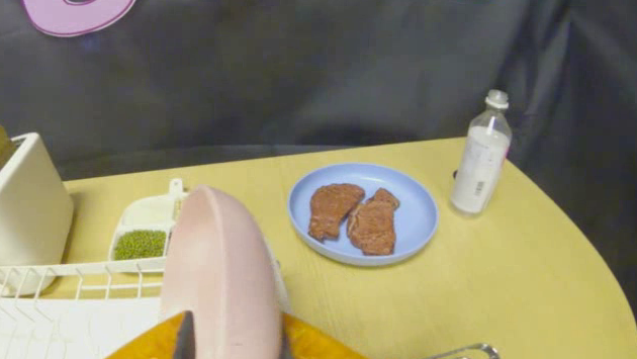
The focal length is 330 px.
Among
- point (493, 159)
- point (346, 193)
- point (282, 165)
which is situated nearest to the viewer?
point (493, 159)

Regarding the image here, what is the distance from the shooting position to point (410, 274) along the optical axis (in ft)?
1.15

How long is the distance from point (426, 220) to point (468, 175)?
0.09m

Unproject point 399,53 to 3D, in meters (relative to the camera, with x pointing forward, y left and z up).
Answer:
(0.595, -0.172, 0.279)

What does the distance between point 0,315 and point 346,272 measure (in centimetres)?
40.8

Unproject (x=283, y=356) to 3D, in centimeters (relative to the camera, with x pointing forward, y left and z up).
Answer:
(9.8, 0.8, -6.9)

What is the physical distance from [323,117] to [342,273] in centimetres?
39.8

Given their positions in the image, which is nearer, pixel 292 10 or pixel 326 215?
pixel 326 215

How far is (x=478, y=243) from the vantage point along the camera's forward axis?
0.40 metres

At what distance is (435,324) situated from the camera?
0.955 feet

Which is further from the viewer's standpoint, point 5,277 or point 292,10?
point 292,10

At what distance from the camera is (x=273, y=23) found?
0.52 m

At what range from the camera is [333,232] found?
38.9cm

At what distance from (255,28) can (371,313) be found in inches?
20.80

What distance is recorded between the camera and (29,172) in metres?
0.28

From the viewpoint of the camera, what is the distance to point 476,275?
1.148 feet

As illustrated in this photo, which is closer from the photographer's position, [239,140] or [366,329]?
[366,329]

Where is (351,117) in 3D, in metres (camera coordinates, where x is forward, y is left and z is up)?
(0.661, -0.070, 0.142)

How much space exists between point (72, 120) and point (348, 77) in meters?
0.56

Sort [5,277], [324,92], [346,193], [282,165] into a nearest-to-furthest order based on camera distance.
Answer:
[5,277]
[346,193]
[282,165]
[324,92]

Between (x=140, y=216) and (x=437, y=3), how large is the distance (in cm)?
69.0

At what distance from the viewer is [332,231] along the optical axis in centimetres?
39.0

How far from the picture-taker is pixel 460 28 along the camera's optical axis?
575mm
